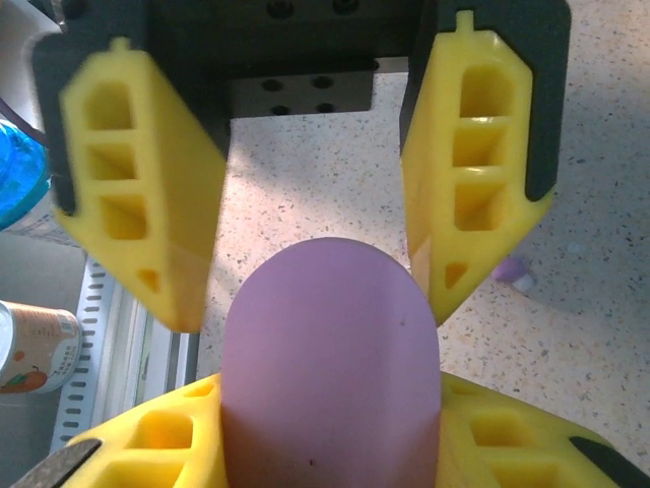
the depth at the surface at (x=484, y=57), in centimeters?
Approximately 7.8 centimeters
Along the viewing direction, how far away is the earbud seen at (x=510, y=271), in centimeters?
Approximately 25.7 centimeters
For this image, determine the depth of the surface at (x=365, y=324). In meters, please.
Approximately 0.070 meters
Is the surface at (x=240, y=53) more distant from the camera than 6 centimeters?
Yep
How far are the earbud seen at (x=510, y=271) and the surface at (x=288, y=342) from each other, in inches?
Approximately 8.9 inches
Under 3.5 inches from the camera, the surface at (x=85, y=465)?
Yep
